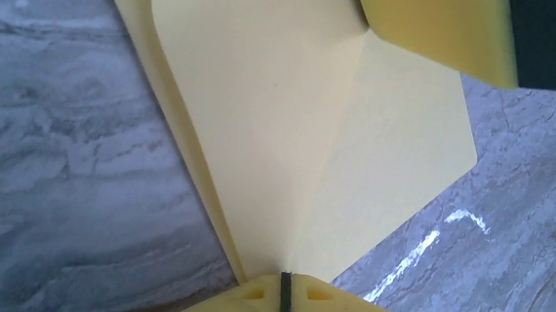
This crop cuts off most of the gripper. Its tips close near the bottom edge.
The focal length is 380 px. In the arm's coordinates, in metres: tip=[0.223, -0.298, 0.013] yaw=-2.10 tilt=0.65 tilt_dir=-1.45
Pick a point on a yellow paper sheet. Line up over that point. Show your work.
Yellow paper sheet: pixel (245, 3)
Spot straight below the gripper: (277, 293)
Gap right in the image ≈ -0.009 m
Gap up in the image ≈ 0.069 m
Image right, in the arm's axes = (cos(yaw), sin(yaw)) = (cos(-2.10), sin(-2.10)) = (-0.505, -0.863)
Image up, in the arm's axes = (-sin(yaw), cos(yaw)) = (0.863, -0.505)
Move = gap right · image right + gap up · image up = -0.009 · (-0.505, -0.863) + 0.069 · (0.863, -0.505) = (0.064, -0.027) m
New position = tip + move = (0.223, -0.298) + (0.064, -0.027) = (0.287, -0.325) m
Distance to move = √(0.064² + (-0.027)²) = 0.069 m
Lined up to begin with (within 0.02 m)? 0.069 ≥ 0.02, so no
